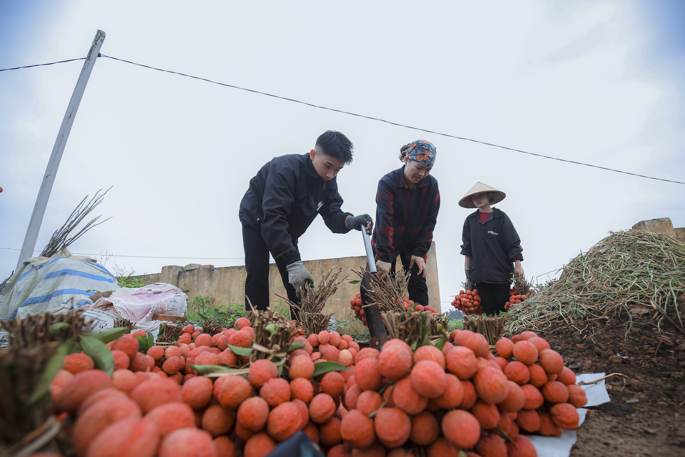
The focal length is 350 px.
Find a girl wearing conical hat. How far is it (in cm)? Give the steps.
Position in the image: (490, 248)
Edges: (481, 182), (497, 313)
Size in the image = √((497 - 481)² + (313 - 182)²) = 132 px
Physical size ≈ 113.3 cm
Distance from the camera = focal length · physical size / size in the image = 350 · 113.3 / 132 = 300.4 cm
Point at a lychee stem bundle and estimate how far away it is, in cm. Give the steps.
Position in the image: (318, 293)
Edges: (299, 310), (342, 271)
Size in the image = √((342 - 299)² + (310 - 271)²) = 58 px
Physical size ≈ 29.3 cm
Distance from the camera = focal length · physical size / size in the image = 350 · 29.3 / 58 = 176.8 cm
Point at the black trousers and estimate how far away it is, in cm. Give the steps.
Position in the image: (261, 272)
Edges: (244, 224), (290, 318)
Size in the image = √((290 - 244)² + (318 - 224)²) = 105 px
Physical size ≈ 67.8 cm
Distance from the camera = focal length · physical size / size in the image = 350 · 67.8 / 105 = 226.0 cm
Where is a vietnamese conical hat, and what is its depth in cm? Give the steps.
Position in the image: (478, 190)
Edges: (459, 201), (505, 193)
Size in the image = √((505 - 459)² + (201 - 193)²) = 47 px
Physical size ≈ 43.9 cm
Distance from the camera = focal length · physical size / size in the image = 350 · 43.9 / 47 = 326.9 cm
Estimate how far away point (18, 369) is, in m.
0.80
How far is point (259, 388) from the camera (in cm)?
105.0
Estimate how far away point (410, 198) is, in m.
2.54
